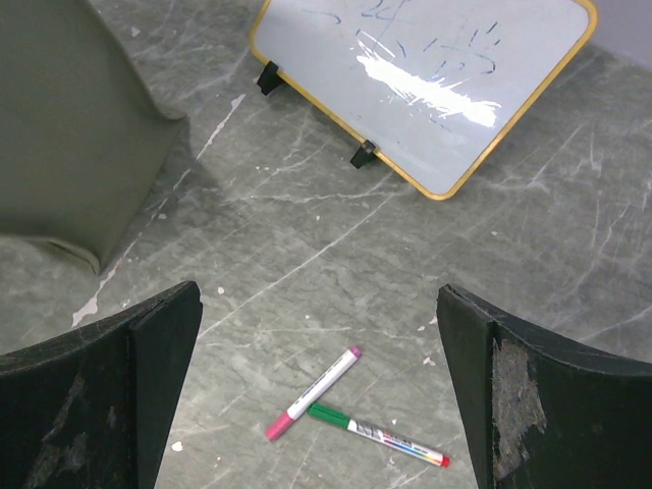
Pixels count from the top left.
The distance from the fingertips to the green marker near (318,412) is 28 cm.
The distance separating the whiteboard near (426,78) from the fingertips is 32 cm.
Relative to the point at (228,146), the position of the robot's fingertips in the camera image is lower.
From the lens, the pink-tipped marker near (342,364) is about 40 cm away.
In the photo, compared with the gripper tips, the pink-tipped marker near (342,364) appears lower.
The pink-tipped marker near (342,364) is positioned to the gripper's right.
